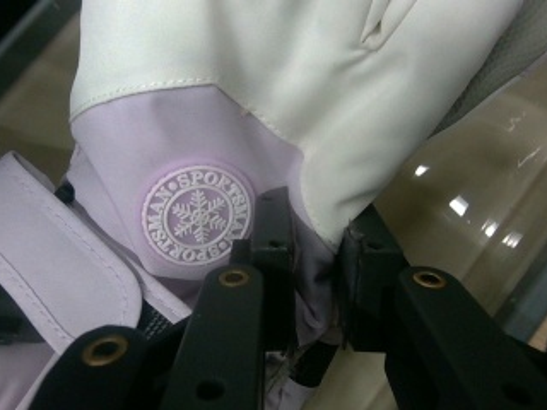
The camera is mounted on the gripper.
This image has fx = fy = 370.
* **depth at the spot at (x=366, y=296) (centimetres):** 8
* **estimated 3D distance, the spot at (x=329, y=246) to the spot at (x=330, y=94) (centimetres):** 4
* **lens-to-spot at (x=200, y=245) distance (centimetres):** 9
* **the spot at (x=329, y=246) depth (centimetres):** 9
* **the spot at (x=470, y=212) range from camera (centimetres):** 16
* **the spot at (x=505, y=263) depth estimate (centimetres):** 15
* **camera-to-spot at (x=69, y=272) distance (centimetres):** 9
